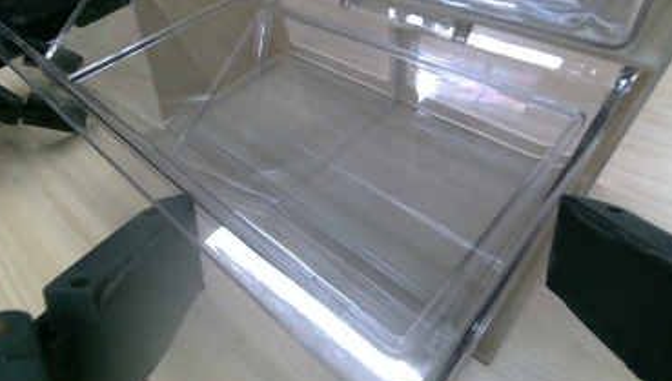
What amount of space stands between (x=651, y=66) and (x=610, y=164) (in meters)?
0.169

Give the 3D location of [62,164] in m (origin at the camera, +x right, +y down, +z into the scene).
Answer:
(-0.203, -0.019, 0.295)

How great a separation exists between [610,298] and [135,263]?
8.7cm

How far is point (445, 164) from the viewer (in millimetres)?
240

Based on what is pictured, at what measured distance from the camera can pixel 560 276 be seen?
87 millimetres

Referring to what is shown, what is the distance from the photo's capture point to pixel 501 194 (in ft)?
0.728

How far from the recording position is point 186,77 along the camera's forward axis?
29.5 centimetres

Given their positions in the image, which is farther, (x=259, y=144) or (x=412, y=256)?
(x=259, y=144)

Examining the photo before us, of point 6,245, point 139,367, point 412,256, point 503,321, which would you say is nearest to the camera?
point 139,367

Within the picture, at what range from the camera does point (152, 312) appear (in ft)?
0.235

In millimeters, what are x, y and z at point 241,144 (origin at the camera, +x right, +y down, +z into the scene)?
(-65, -31, 273)

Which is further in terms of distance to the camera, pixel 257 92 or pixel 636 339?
pixel 257 92

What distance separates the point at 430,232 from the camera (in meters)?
0.213

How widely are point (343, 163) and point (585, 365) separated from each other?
0.528ft

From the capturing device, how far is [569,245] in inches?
3.27

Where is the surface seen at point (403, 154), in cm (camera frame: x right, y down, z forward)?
(4.2, -2.3, 24.9)

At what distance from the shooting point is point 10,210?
0.270 m

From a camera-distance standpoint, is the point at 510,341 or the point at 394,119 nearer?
the point at 510,341

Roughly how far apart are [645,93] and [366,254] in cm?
14.1

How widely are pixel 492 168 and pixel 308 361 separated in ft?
0.487

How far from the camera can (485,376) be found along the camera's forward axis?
6.64 inches

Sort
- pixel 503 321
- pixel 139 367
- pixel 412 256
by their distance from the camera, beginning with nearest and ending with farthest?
1. pixel 139 367
2. pixel 503 321
3. pixel 412 256

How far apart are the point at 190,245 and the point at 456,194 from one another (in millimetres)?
174
